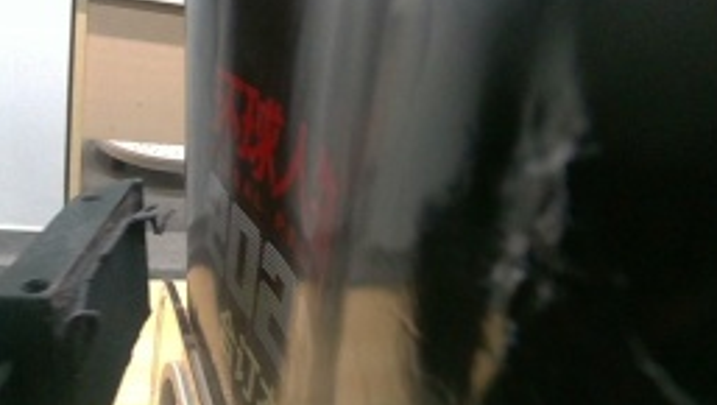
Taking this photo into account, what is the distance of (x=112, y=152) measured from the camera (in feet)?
6.302

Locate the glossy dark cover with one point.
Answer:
[520,241]

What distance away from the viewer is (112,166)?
6.440 feet

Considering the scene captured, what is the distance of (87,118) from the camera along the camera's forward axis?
4.665 ft

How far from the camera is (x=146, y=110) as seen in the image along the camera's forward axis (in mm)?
1464

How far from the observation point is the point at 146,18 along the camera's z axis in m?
1.358

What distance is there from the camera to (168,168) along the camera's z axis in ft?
6.476

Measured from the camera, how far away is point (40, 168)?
4.630 feet

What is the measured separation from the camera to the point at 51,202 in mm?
1460
